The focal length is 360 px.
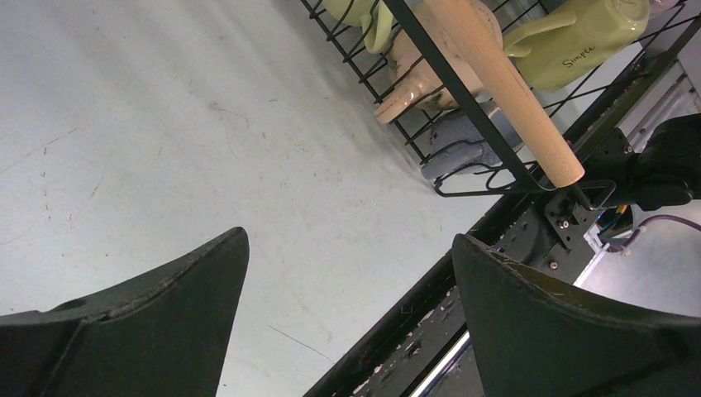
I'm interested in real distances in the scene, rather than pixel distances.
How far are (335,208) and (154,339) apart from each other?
28.6 centimetres

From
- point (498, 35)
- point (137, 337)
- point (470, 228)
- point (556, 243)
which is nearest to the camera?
point (137, 337)

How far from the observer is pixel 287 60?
36.3 cm

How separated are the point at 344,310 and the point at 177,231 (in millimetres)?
175

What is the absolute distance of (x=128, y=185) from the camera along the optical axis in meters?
0.30

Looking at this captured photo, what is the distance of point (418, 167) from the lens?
40.3cm

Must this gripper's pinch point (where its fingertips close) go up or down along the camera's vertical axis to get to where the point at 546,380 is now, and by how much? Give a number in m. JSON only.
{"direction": "down", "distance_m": 0.022}

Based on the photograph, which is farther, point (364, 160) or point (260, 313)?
point (364, 160)

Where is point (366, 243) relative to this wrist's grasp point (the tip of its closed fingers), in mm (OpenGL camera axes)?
(16, -28, -223)

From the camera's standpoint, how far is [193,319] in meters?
0.10

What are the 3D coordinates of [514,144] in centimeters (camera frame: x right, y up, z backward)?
(11.8, 4.1, -25.8)

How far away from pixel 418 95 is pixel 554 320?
0.28 meters

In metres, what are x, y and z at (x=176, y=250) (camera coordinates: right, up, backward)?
(-0.155, -0.044, -0.311)

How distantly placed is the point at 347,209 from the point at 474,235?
16.4cm

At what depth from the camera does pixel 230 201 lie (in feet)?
1.08

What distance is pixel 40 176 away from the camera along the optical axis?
0.928 ft

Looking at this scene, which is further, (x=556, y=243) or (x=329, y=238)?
(x=556, y=243)

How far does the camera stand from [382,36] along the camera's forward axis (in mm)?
318

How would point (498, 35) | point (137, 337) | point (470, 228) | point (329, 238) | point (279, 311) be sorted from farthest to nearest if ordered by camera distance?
point (470, 228), point (329, 238), point (279, 311), point (498, 35), point (137, 337)

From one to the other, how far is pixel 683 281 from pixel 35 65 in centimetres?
83.1

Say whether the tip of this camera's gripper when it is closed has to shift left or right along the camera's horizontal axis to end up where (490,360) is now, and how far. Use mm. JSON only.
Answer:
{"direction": "right", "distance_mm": 44}

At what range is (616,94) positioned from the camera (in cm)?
53.2

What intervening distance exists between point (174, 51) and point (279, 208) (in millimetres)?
175

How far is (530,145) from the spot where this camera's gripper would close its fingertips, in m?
0.14

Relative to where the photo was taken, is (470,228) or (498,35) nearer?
(498,35)

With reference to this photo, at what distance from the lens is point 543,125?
0.670 feet

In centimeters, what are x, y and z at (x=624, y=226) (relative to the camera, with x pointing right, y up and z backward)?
(38.7, -3.7, -50.0)
